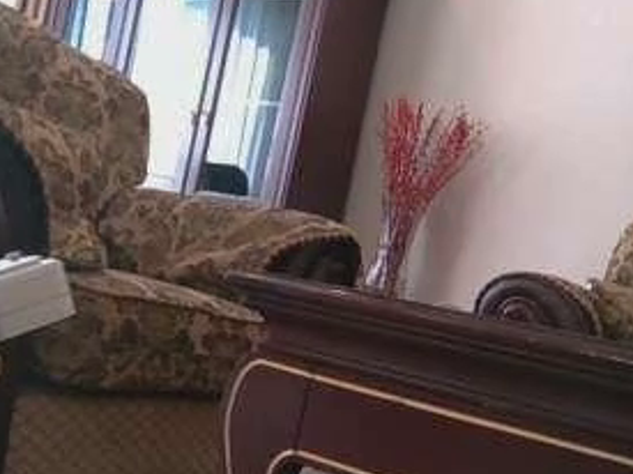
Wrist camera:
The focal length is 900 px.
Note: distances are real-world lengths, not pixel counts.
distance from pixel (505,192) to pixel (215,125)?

3.7 feet.

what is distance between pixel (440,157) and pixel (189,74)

3.5 feet.

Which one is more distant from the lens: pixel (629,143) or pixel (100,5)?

Pixel (100,5).

